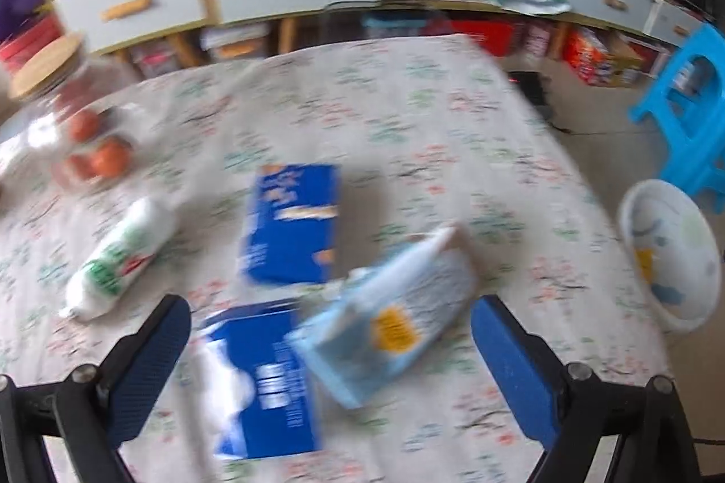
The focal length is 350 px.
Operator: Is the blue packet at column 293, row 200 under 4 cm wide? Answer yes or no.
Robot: No.
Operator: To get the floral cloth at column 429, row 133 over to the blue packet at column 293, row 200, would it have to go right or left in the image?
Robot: Left.
